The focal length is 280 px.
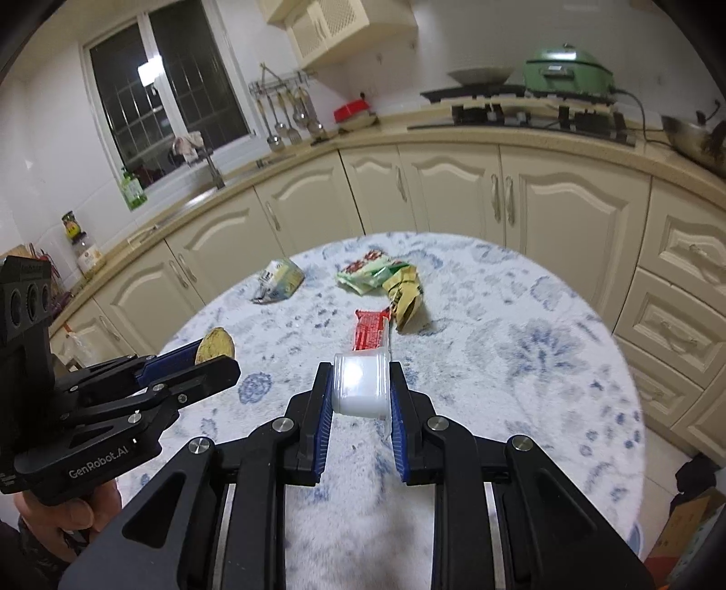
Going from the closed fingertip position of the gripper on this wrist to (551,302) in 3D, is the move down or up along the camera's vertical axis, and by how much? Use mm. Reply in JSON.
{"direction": "up", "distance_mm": 33}

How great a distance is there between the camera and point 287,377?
0.246m

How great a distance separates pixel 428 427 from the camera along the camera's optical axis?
0.078m

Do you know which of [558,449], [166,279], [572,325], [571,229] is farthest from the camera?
[166,279]

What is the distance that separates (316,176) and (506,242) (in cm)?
83.1

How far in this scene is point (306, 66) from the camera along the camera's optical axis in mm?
1224

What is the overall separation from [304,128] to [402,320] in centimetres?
166.3

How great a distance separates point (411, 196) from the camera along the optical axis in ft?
3.080

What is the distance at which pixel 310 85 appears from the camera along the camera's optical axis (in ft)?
4.373

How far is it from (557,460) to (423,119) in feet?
4.530

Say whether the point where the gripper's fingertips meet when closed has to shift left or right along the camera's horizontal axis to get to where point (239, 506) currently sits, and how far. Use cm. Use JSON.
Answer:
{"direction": "left", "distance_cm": 2.8}

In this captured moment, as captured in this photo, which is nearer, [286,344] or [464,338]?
[464,338]

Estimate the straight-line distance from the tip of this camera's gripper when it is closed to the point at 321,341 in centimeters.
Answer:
14.8

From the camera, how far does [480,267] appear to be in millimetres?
285

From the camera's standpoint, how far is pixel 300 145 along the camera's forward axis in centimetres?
146.3

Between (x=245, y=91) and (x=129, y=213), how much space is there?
961 millimetres

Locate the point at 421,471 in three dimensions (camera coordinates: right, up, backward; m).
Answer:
(0.018, -0.047, -0.065)

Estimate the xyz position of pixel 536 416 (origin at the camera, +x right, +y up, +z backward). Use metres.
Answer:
(0.118, -0.077, -0.144)

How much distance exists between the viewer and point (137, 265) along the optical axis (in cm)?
85.6

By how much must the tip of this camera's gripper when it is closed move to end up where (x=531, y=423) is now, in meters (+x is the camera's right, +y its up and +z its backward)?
(0.112, -0.044, -0.012)

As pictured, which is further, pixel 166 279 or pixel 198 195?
pixel 198 195

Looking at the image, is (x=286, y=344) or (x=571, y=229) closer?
(x=286, y=344)

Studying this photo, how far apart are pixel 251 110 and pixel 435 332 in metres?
1.686

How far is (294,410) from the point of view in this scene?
3.57 inches

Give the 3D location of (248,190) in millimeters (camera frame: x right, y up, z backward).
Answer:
(-434, 436, -1013)

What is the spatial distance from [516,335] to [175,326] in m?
1.249

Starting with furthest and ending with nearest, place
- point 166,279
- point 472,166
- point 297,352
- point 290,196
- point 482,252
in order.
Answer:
point 290,196 → point 166,279 → point 472,166 → point 482,252 → point 297,352
